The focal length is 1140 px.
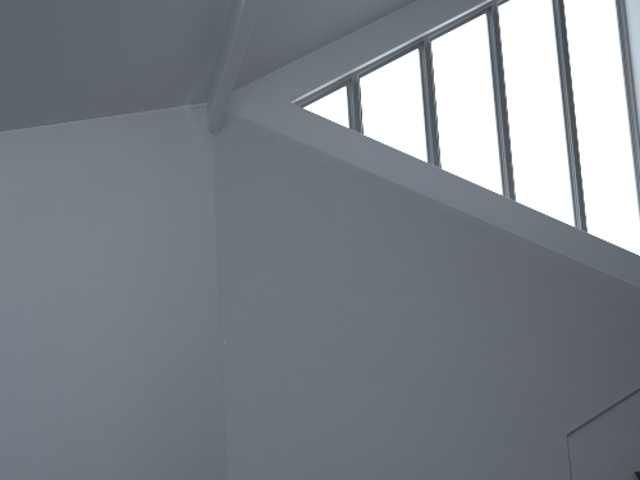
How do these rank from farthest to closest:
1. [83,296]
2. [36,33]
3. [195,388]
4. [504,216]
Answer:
[504,216]
[195,388]
[83,296]
[36,33]

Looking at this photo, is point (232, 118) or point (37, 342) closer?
point (37, 342)

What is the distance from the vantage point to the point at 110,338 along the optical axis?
12712 millimetres

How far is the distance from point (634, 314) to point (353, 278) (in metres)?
4.74

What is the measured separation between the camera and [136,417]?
13.0m

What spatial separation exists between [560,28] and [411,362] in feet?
21.2

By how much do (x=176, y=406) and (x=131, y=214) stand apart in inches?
95.0

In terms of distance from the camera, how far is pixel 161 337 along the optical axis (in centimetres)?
1369

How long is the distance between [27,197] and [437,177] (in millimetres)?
6998

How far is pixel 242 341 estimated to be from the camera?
15.1 meters

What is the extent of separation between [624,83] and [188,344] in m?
9.25

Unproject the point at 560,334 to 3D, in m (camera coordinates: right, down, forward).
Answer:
(3.57, 1.41, 17.11)

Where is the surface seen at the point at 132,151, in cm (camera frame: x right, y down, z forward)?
(-226, -107, 1361)

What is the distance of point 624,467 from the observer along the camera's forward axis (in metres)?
17.1

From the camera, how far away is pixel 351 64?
16564 millimetres

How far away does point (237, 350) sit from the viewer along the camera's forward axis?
15077 mm

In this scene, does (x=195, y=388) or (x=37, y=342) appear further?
(x=195, y=388)

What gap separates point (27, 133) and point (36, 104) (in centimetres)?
35

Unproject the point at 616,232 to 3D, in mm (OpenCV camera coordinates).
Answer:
(4791, -125, 18612)

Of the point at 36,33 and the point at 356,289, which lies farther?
the point at 356,289

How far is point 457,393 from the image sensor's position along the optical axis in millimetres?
16254

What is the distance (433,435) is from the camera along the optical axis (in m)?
16.0

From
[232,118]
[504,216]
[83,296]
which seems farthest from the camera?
[504,216]
